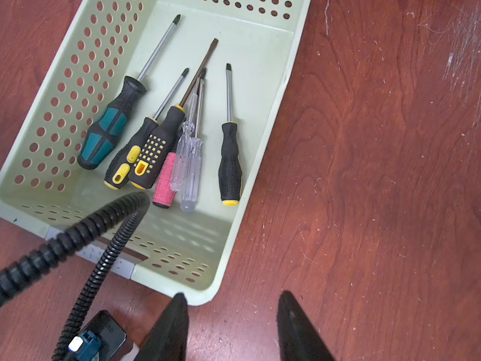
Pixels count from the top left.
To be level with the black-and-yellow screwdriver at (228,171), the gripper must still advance 16.2 centimetres.
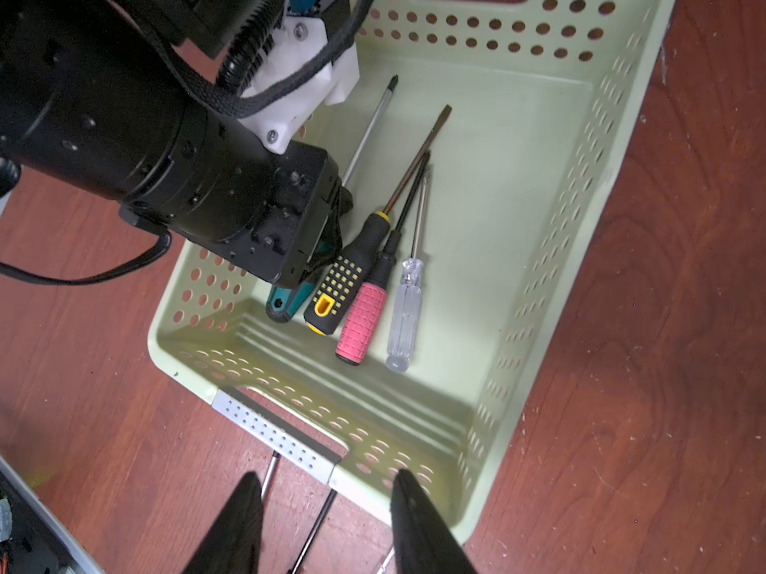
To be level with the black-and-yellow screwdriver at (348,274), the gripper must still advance 17.0 centimetres.
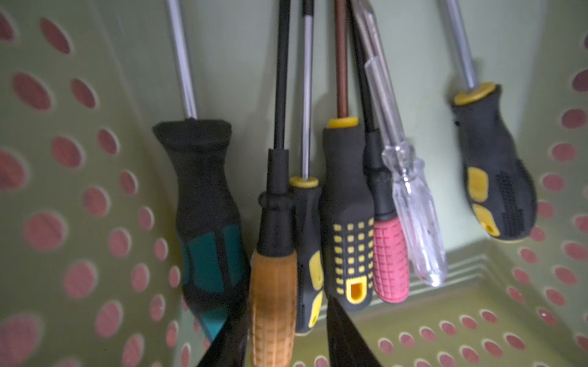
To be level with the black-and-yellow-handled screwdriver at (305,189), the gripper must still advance 2.5 centimetres.
